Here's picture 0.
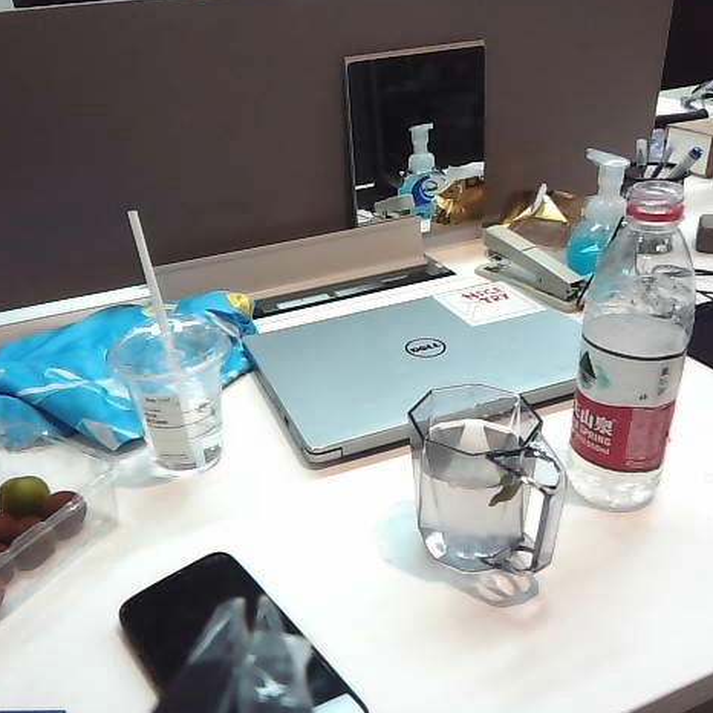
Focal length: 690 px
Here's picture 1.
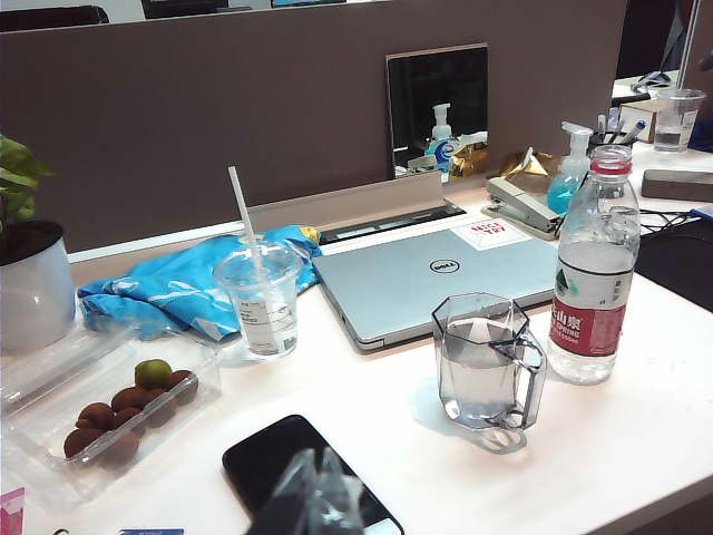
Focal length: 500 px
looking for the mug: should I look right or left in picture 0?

right

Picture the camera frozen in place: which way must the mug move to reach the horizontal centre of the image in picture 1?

left

